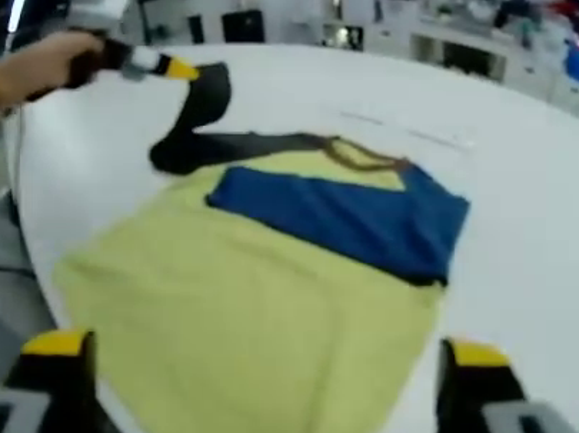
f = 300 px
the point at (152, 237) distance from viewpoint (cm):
32.2
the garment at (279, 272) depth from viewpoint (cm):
28.4
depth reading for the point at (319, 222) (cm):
33.0
